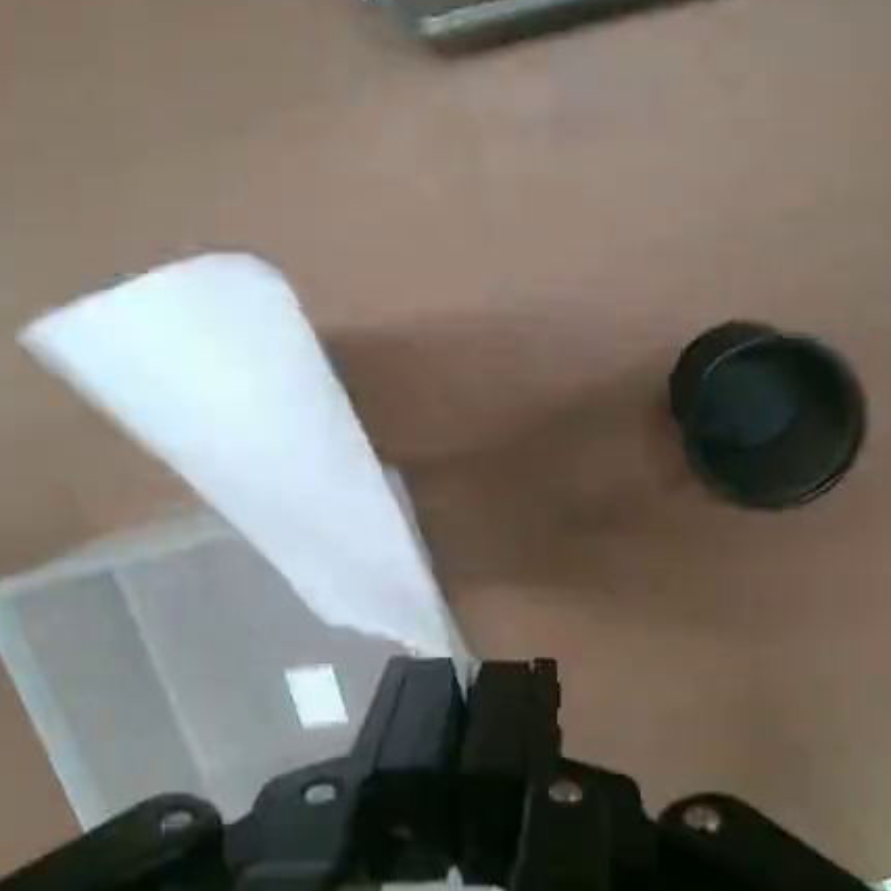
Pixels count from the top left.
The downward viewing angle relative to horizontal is 72 degrees.
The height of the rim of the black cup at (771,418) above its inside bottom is 0.093 m.
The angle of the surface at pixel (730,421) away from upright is 88 degrees.
